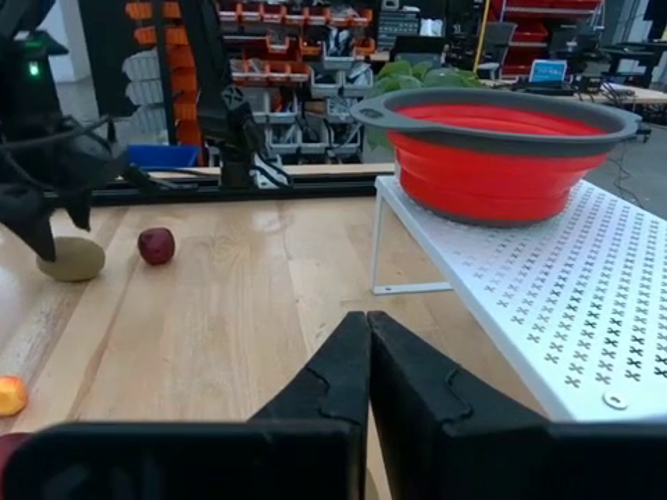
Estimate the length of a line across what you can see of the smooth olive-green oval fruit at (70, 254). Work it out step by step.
Actual size ≈ 4.9 cm
Opposite edges: (70, 238), (70, 281)
Apparent size = 281 - 238 = 43 px
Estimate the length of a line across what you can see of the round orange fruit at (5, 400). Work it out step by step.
Actual size ≈ 2.9 cm
Opposite edges: (5, 377), (5, 415)
Apparent size = 415 - 377 = 38 px
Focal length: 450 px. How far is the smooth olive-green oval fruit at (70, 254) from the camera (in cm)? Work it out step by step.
Depth = focal length * actual size / apparent size = 450 * 4.9 / 43 = 51.3 cm
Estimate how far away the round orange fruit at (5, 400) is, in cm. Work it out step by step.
Depth = focal length * actual size / apparent size = 450 * 2.9 / 38 = 34.3 cm
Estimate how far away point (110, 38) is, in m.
3.85
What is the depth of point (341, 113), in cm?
233.6
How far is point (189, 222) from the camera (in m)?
0.67
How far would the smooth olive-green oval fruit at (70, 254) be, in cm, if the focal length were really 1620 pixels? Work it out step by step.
Depth = focal length * actual size / apparent size = 1620 * 4.9 / 43 = 184.6 cm
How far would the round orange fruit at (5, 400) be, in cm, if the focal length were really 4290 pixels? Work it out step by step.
Depth = focal length * actual size / apparent size = 4290 * 2.9 / 38 = 327.4 cm
